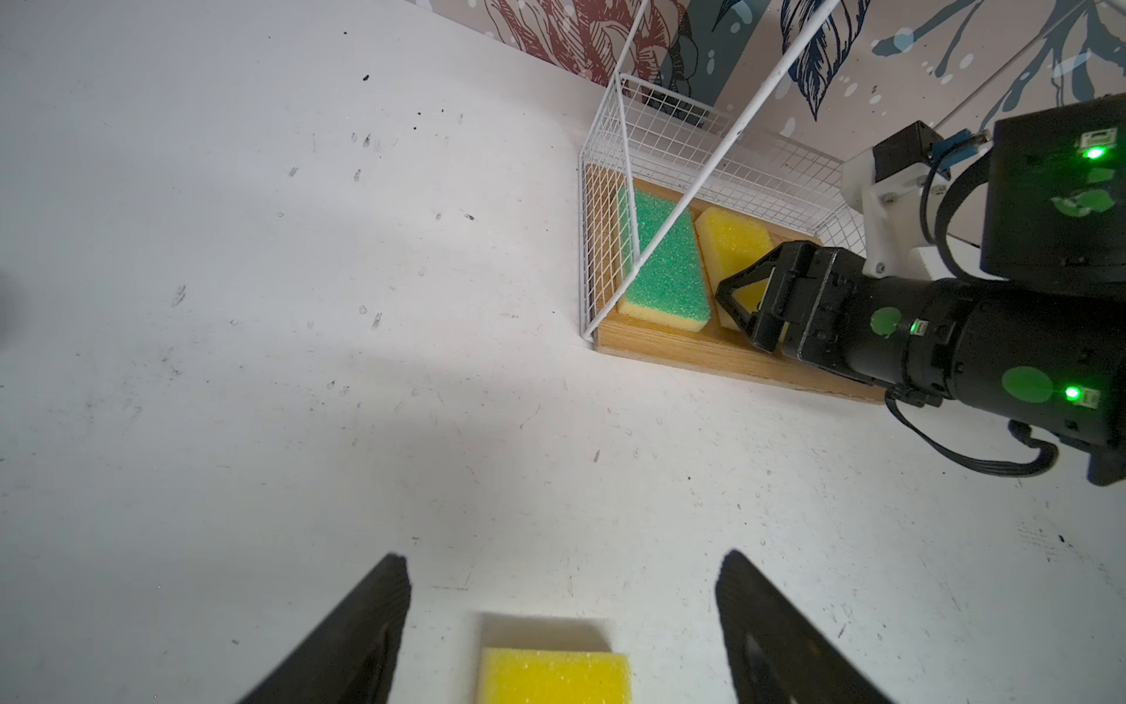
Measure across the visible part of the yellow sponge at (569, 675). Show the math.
Physical span: about 6.9 cm
Edge pixels: (479, 675), (630, 675)
Span in the image = 630 - 479 = 151 px
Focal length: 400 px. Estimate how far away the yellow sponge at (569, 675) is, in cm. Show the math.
Depth = focal length * physical span / span in the image = 400 * 6.9 / 151 = 18.3 cm
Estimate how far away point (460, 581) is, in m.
0.198
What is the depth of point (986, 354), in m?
0.178
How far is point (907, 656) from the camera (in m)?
0.262
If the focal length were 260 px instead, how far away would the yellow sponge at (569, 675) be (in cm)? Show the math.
Depth = focal length * physical span / span in the image = 260 * 6.9 / 151 = 11.9 cm
